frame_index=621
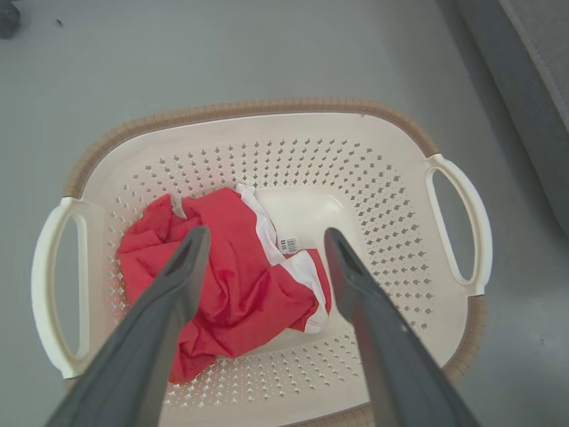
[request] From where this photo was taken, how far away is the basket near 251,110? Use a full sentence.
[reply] Along the camera's viewing axis, the basket near 251,110 is 25 cm out.
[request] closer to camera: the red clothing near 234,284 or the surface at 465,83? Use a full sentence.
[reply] From the camera's viewpoint, the closer of the red clothing near 234,284 and the surface at 465,83 is the red clothing near 234,284.
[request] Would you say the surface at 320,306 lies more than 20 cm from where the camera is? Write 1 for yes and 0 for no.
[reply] 1
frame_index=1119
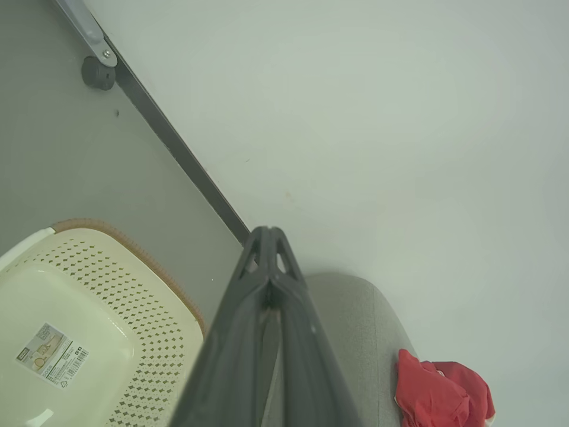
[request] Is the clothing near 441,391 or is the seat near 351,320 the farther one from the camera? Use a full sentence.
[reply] Checking the clothing near 441,391 against the seat near 351,320, the farther from the camera turns out to be the seat.
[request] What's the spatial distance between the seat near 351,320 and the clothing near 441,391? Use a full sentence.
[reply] distance from the seat near 351,320 to the clothing near 441,391 is roughly 21 cm
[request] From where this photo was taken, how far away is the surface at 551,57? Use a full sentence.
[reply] As far as I can tell, the surface at 551,57 is 47 cm from the camera.
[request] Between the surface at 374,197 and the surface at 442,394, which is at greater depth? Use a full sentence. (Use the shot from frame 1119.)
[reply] Seen from the camera, of the surface at 374,197 and the surface at 442,394 the further one is the surface at 374,197.
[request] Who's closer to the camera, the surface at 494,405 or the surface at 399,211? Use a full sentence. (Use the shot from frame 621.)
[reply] Between the surface at 494,405 and the surface at 399,211, the one more in the foreground is the surface at 399,211.
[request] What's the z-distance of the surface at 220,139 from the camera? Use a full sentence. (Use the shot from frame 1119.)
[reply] Seen from the camera, the surface at 220,139 lies at a depth of 66 cm.
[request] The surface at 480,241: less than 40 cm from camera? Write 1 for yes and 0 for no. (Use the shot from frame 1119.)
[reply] 0
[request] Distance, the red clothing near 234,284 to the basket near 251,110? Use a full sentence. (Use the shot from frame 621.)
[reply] Measured in 3D, the distance from the red clothing near 234,284 to the basket near 251,110 is 17 cm.
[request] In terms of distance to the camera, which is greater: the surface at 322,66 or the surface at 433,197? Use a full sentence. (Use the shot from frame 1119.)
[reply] Measured from the camera, the farther of the surface at 322,66 and the surface at 433,197 is the surface at 433,197.
